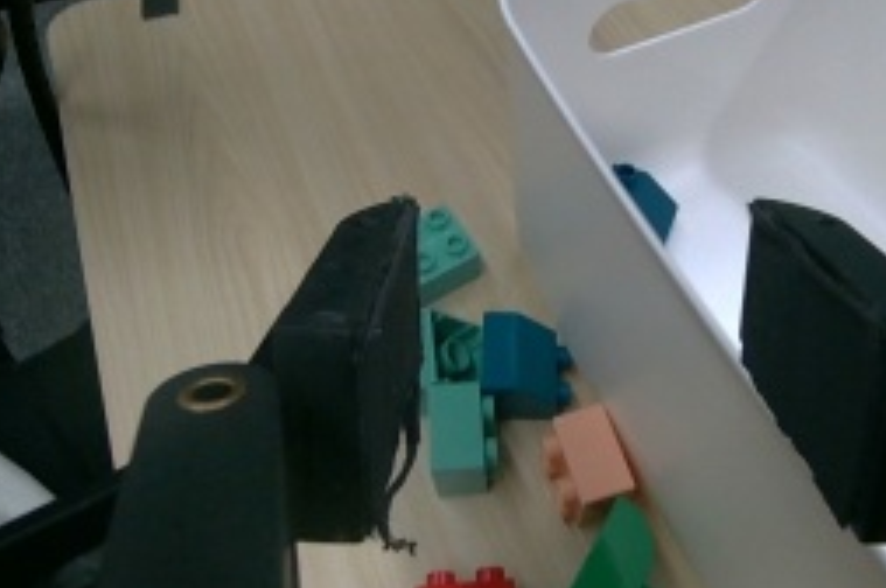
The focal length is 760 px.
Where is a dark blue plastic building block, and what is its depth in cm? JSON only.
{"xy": [527, 358], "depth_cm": 28.7}
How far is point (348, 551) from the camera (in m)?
0.273
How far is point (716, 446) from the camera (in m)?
0.186
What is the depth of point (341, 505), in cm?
7.4
